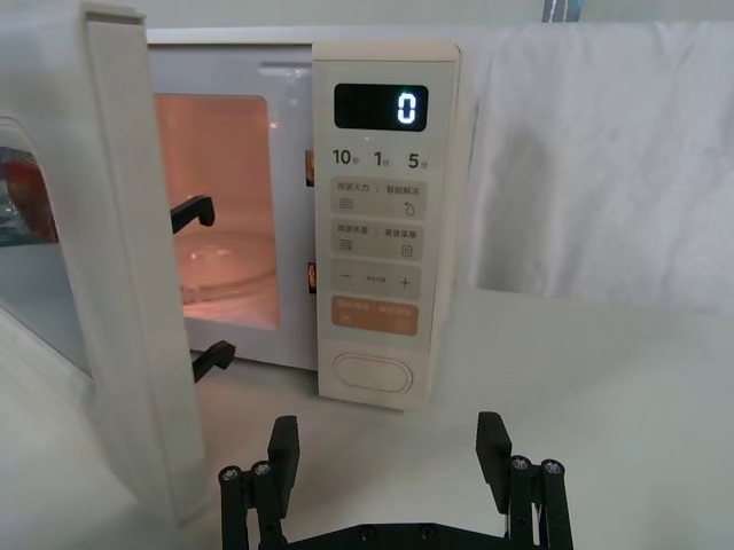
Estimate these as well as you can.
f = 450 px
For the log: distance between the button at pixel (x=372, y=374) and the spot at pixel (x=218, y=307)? 15.9 cm
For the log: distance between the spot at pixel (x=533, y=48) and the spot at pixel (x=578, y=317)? 31.4 cm
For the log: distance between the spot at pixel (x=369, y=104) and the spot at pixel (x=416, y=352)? 15.9 cm
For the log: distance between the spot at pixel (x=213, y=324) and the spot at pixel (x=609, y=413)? 32.5 cm
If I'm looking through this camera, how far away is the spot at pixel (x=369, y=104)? 24.9 cm
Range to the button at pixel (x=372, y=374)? 31.9 cm
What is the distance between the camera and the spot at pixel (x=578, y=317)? 49.4 cm
